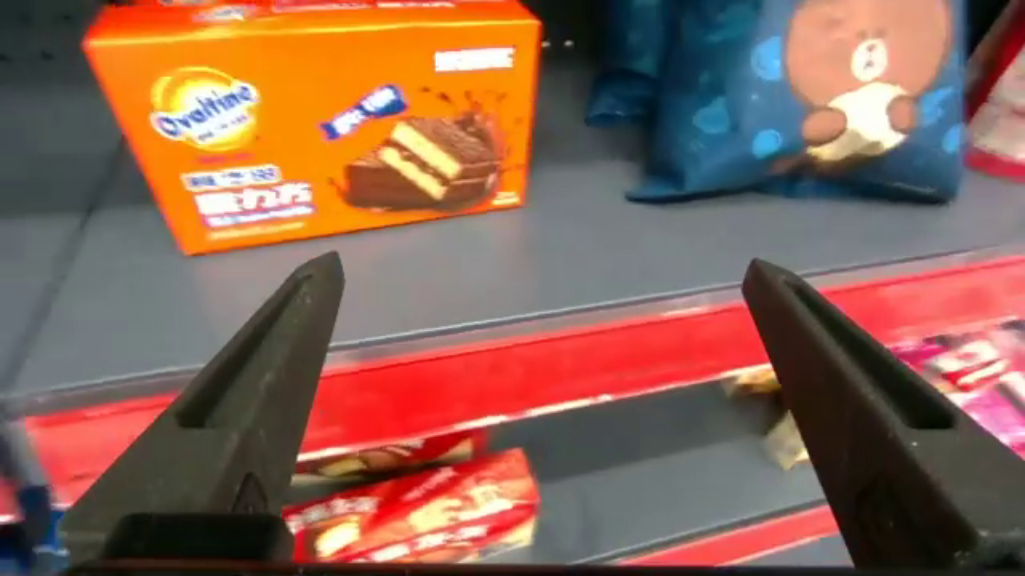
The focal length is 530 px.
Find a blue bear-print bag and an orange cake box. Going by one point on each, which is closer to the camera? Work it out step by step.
Blue bear-print bag: pixel (809, 103), depth ≈ 26.2 cm
Orange cake box: pixel (325, 117), depth ≈ 22.7 cm
Depths: 22.7 < 26.2
Closer: orange cake box
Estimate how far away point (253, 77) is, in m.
0.208
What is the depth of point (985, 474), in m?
0.068
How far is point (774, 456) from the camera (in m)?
0.637
